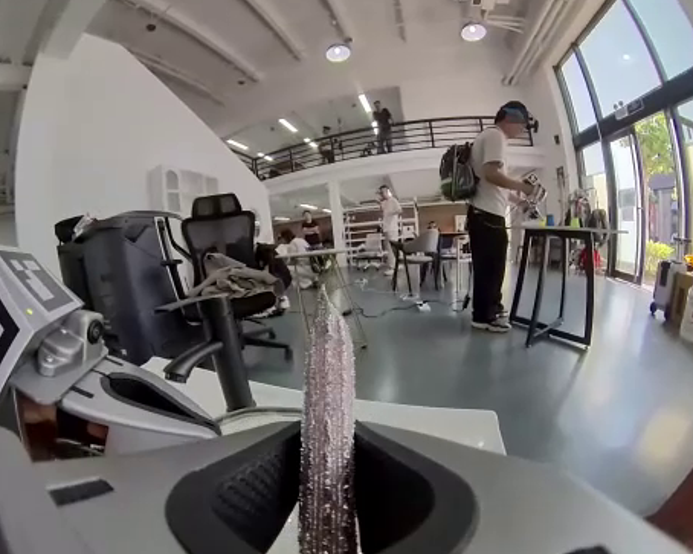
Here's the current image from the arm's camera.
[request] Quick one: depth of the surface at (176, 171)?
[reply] 2.28 metres
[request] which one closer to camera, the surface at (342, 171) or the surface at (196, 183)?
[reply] The surface at (196, 183)
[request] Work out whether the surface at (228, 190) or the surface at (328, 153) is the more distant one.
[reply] The surface at (328, 153)
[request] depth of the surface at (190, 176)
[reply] 2.49 metres
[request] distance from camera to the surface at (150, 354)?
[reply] 1.01 metres
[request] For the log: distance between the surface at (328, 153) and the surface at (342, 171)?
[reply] 0.75 metres
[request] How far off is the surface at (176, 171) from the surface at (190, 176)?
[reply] 0.22 metres
